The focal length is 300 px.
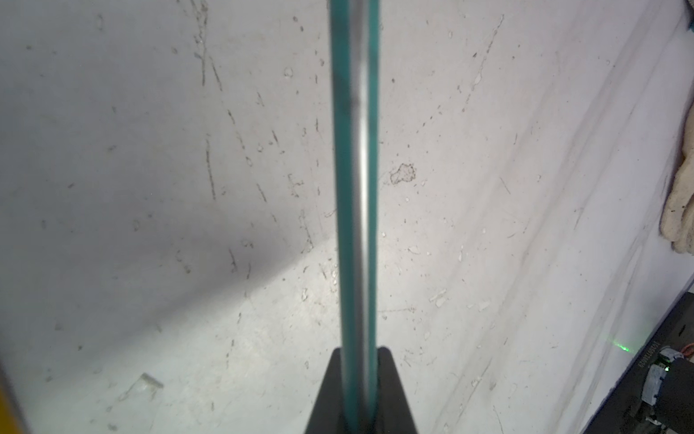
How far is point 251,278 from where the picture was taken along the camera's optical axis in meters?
0.125

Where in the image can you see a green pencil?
(353, 139)

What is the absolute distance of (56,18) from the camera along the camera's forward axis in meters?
0.088

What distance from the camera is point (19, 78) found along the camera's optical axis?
3.47 inches

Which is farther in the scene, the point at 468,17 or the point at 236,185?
the point at 468,17

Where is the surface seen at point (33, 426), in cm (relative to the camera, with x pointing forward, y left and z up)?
(10.7, 9.9, -6.2)

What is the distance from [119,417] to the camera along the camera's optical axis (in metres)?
0.116

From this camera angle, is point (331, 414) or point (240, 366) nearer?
point (331, 414)

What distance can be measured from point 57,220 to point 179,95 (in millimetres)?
51

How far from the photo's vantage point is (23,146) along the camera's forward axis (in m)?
0.092

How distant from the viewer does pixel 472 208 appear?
0.166m

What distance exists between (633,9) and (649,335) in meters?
0.288

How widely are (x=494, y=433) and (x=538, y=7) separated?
25.6 cm

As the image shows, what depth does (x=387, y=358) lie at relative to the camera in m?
0.091

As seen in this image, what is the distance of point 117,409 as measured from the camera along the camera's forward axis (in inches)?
4.54

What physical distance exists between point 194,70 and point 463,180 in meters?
0.131

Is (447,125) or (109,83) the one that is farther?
(447,125)

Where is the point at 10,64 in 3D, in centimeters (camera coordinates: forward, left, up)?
(8.7, 9.3, 4.0)
